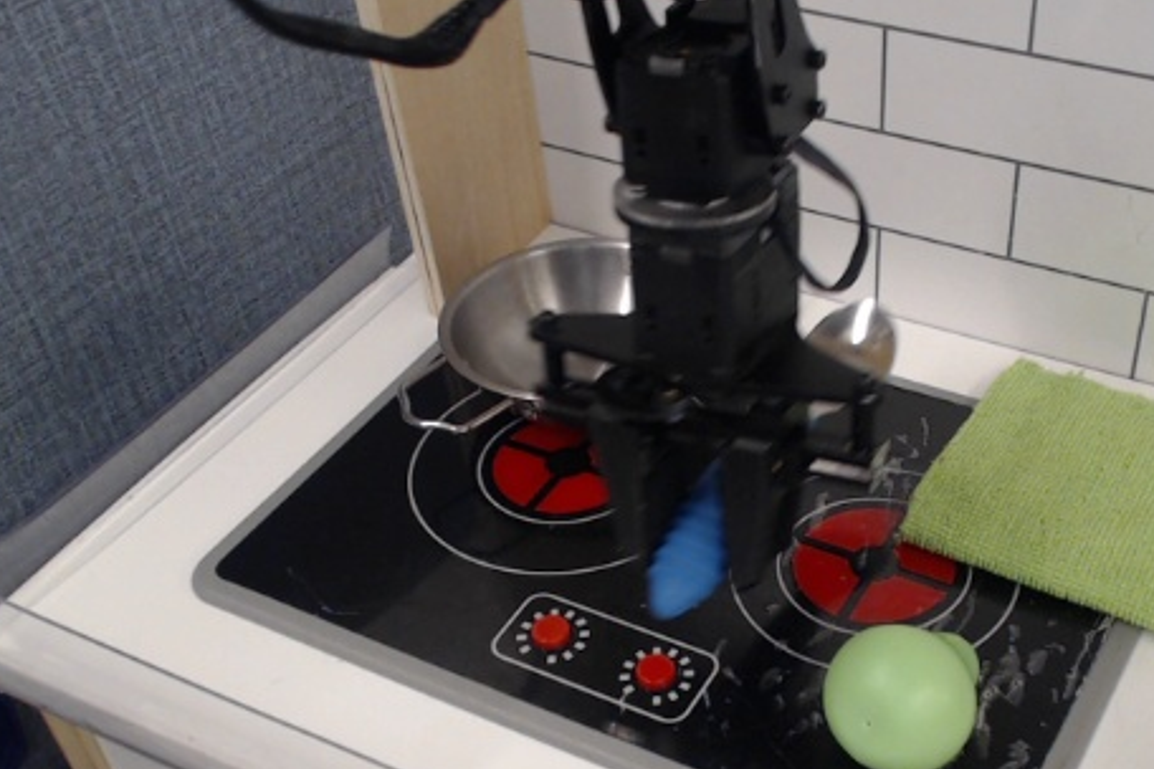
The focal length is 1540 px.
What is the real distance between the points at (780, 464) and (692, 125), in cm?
9.0
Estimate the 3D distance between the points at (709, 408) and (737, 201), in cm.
6.6
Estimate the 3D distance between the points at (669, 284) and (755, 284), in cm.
2.3
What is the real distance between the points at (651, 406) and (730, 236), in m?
0.063
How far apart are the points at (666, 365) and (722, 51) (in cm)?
8.0
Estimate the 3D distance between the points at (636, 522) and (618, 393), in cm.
3.7
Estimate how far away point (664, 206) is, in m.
0.369
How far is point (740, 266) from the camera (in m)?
0.380
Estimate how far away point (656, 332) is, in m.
0.393
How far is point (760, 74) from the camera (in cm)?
34.8
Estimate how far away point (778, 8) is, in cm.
35.2
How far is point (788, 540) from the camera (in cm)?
43.9
